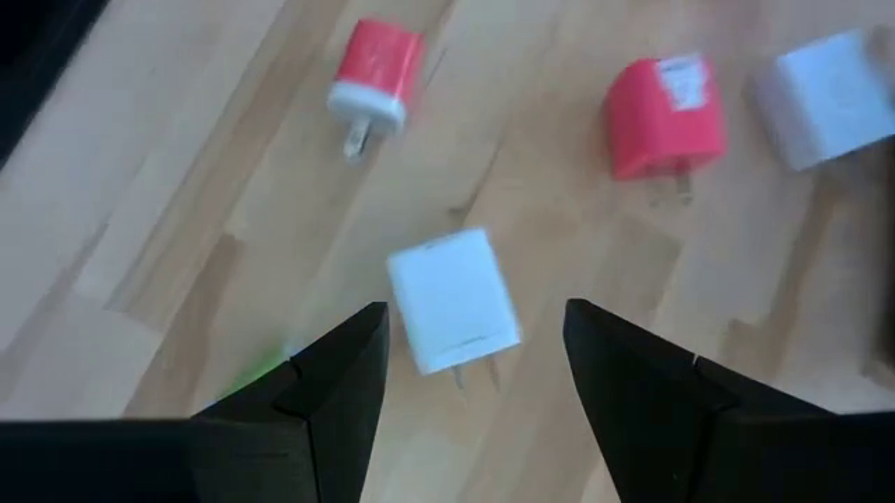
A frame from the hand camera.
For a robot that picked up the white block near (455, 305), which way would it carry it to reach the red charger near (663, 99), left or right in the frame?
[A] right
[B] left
A
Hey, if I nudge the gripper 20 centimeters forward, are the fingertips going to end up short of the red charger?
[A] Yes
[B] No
B
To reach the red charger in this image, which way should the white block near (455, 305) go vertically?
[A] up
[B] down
A
